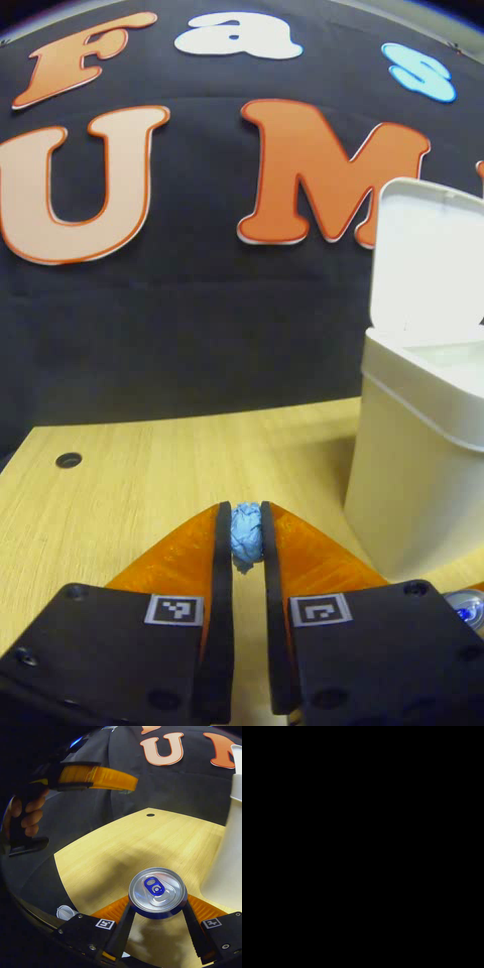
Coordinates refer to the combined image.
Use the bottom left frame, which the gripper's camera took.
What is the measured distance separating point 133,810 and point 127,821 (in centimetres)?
19.3

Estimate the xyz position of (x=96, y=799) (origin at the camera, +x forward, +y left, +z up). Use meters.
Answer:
(0.585, 0.171, 0.315)

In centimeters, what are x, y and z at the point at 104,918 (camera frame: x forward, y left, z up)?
(8.7, 2.5, -8.0)

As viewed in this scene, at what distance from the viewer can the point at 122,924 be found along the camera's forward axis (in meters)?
0.08

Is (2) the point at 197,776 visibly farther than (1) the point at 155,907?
Yes

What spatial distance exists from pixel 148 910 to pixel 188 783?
20.74 inches

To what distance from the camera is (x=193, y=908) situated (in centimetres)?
7.7

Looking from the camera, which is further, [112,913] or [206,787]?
[206,787]

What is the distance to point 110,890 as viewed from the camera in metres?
0.24

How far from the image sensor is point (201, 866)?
0.707 ft

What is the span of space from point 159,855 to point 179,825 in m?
0.20

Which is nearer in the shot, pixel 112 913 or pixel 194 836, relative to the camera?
pixel 112 913

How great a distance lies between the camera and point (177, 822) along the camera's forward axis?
408mm

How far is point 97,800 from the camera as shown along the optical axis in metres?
0.59

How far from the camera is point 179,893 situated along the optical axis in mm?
93

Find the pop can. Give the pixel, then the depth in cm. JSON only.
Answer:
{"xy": [157, 893], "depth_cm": 10.0}

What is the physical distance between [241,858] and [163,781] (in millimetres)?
538

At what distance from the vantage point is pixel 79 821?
680mm
